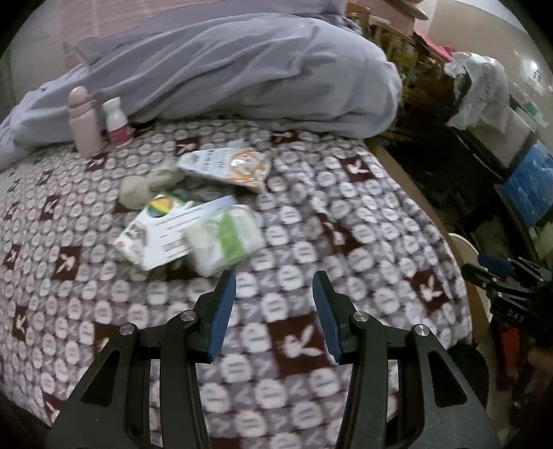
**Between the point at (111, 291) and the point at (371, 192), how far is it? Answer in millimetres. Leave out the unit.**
377

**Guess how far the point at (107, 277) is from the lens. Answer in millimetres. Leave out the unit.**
194

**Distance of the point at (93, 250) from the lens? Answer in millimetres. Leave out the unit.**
213

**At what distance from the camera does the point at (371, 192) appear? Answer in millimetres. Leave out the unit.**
300

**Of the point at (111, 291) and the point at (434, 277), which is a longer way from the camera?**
point at (434, 277)

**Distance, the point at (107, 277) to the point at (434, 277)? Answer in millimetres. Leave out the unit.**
411

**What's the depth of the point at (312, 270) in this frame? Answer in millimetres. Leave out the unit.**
221

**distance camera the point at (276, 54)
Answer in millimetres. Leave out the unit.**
258

